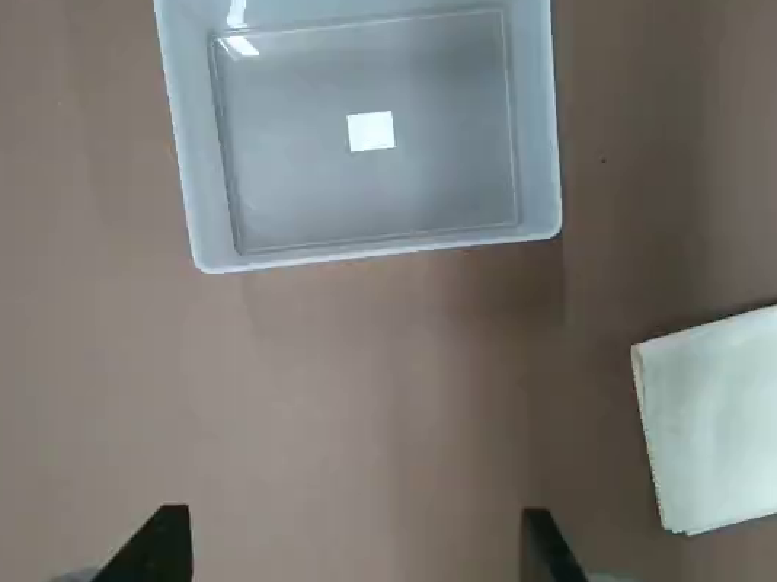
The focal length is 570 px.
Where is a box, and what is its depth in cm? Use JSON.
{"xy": [365, 130], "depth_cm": 57.3}
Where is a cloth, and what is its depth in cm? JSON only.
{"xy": [751, 415], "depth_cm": 60.6}
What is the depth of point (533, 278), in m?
0.596
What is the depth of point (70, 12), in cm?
55.1
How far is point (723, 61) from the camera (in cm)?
56.3
